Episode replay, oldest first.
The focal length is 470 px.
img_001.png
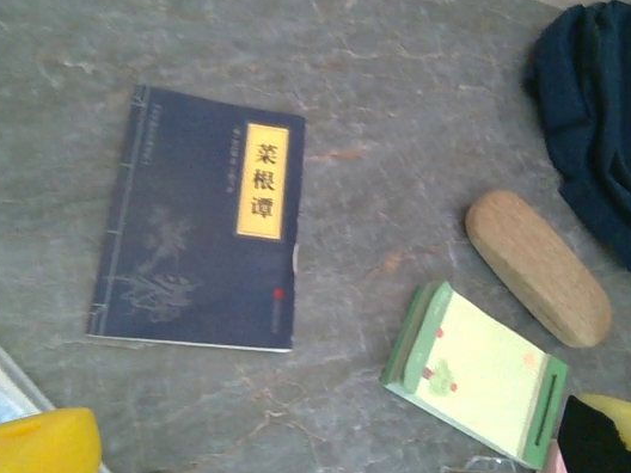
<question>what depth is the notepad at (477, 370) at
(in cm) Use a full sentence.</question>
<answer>In camera coordinates, the notepad at (477, 370) has a depth of 36.2 centimetres.</answer>
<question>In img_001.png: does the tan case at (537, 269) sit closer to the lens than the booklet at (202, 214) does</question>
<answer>no</answer>
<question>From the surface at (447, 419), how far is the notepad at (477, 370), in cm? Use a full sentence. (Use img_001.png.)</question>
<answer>The notepad at (477, 370) lies at a distance from the surface at (447, 419) of about 4.5 centimetres.</answer>
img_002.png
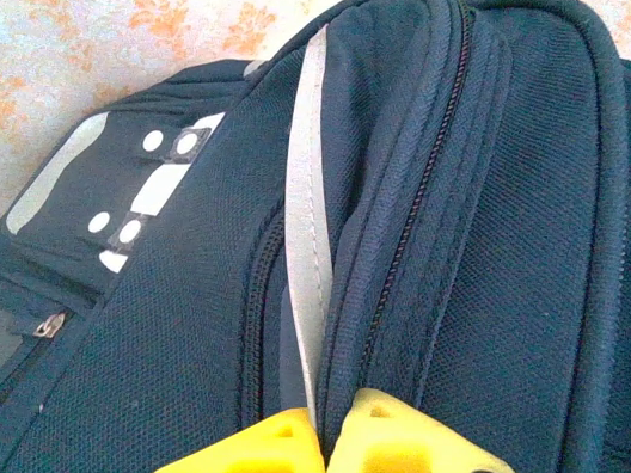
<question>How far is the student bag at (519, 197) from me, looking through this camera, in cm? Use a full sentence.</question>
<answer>The student bag at (519, 197) sits 11.1 centimetres from the camera.</answer>
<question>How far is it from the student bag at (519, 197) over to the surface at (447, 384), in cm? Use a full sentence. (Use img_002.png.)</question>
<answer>Measured in 3D, the distance from the student bag at (519, 197) to the surface at (447, 384) is 4.7 centimetres.</answer>
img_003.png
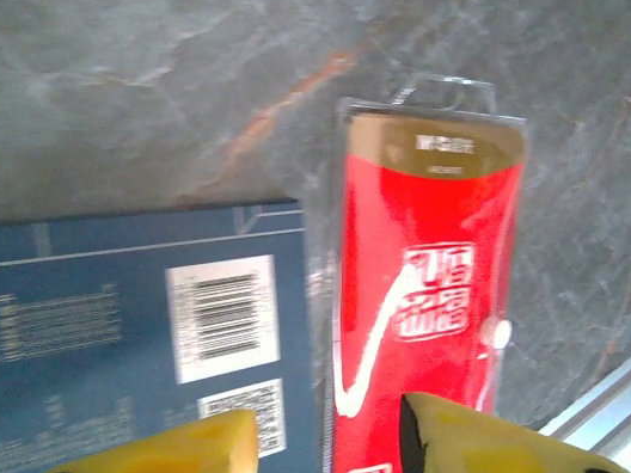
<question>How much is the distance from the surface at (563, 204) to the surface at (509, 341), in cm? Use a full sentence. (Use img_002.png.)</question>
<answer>The 3D distance between the surface at (563, 204) and the surface at (509, 341) comes to 3.4 centimetres.</answer>
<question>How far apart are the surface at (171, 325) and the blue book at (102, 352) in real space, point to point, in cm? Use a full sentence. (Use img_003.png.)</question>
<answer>The 3D distance between the surface at (171, 325) and the blue book at (102, 352) comes to 1.8 centimetres.</answer>
